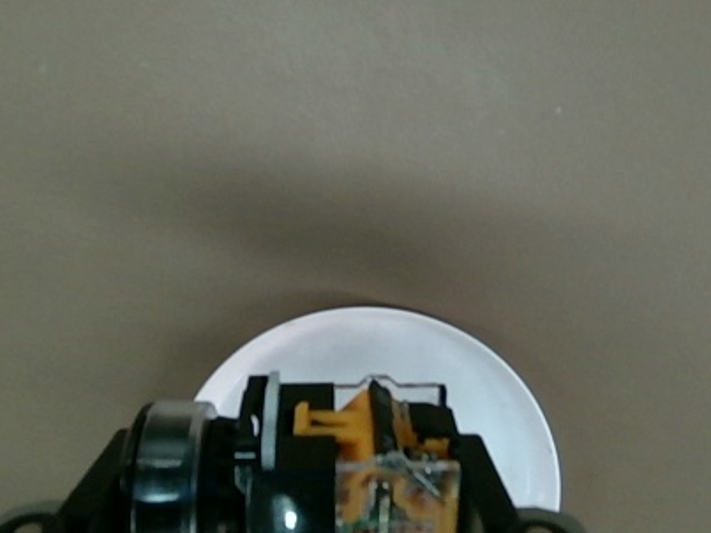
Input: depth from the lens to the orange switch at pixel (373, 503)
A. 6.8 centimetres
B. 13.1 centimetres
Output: B
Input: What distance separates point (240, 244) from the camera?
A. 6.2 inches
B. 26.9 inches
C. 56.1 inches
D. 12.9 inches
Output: D
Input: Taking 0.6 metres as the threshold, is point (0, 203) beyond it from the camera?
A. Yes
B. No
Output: B
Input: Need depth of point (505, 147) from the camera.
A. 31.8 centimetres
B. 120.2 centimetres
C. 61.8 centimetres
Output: A
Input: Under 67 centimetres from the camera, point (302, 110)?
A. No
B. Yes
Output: B
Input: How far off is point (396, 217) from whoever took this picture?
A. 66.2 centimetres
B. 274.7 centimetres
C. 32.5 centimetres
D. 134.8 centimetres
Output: C
